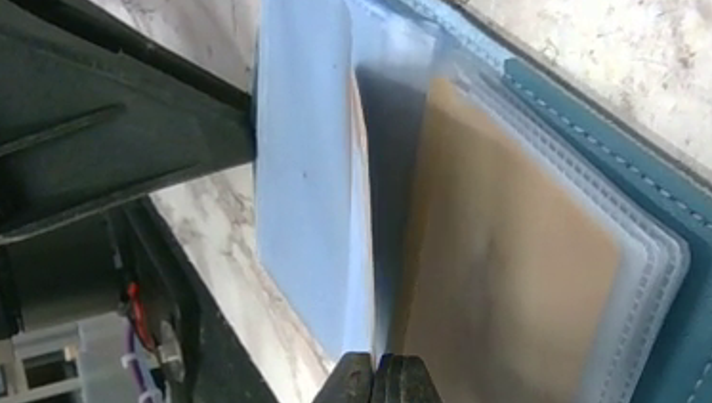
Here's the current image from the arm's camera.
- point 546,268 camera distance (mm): 128
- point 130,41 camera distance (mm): 240
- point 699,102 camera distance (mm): 106
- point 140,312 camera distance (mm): 435
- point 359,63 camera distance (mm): 170
